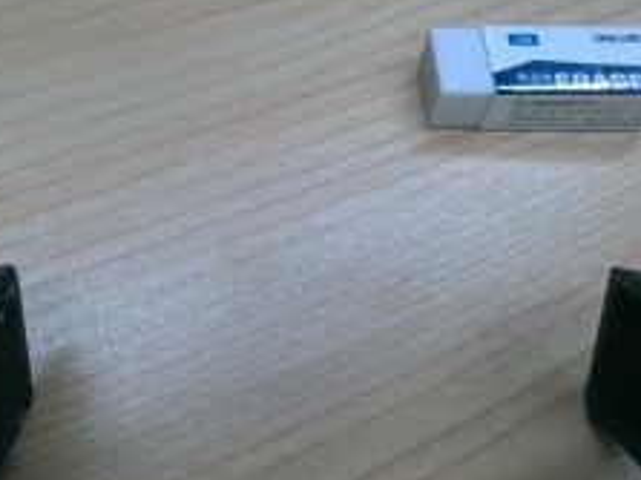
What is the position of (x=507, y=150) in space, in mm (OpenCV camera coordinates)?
(36, -17, 128)

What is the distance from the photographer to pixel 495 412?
0.336ft

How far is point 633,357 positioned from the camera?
0.275 feet

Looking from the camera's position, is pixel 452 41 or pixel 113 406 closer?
pixel 113 406

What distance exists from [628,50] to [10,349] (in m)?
0.121

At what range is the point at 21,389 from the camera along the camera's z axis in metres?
0.085

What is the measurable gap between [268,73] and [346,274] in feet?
0.159

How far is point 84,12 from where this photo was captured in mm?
136

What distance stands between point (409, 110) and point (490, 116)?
0.051 feet

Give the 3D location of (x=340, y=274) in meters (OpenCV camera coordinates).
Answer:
(0.003, 0.006, 0.111)

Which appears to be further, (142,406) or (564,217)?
(564,217)

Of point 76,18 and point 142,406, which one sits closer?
point 142,406

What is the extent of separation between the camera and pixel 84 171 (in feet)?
0.380

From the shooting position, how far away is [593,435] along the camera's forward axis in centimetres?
10.2

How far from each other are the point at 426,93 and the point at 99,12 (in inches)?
2.91

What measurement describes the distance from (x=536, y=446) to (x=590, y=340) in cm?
2.2

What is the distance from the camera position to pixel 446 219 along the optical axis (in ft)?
0.390

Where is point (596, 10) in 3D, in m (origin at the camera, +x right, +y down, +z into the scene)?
(0.061, -0.052, 0.150)

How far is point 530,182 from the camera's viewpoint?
0.409 feet

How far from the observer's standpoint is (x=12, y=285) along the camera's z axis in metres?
0.078

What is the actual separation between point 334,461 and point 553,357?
0.041 meters
